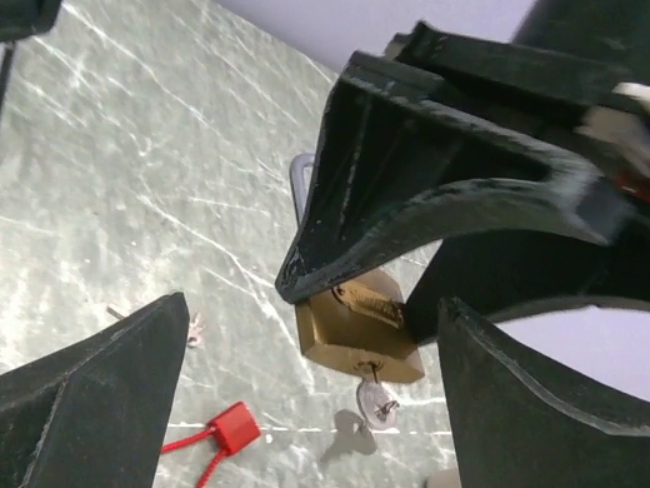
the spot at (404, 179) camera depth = 15.7 cm
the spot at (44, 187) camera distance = 43.5 cm
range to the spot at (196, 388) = 45.7 cm
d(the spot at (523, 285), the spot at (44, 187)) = 39.0 cm
